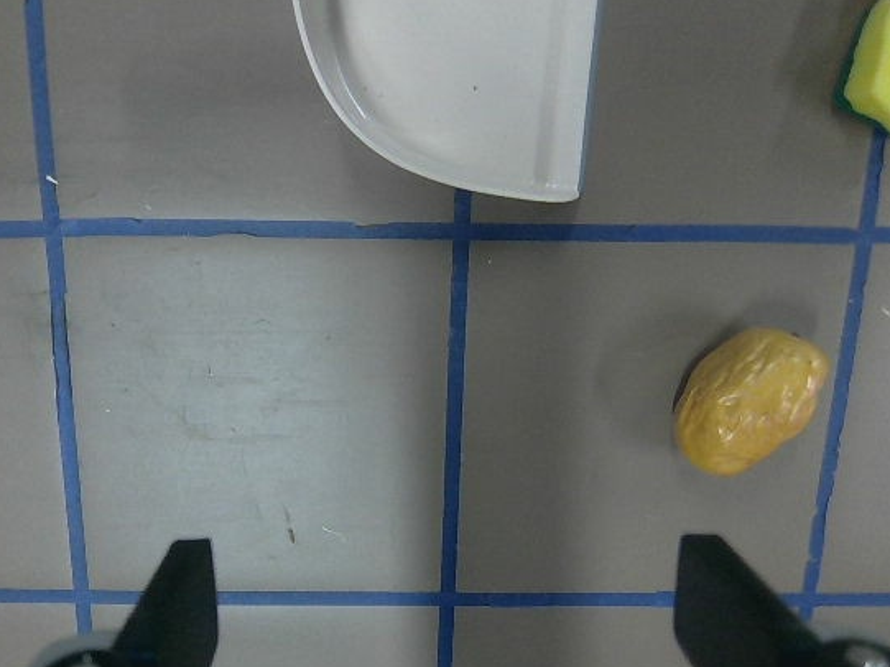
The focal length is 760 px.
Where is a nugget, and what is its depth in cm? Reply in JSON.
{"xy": [750, 402], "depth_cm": 42.9}
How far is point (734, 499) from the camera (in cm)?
47.7
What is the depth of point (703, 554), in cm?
12.9
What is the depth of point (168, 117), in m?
0.441
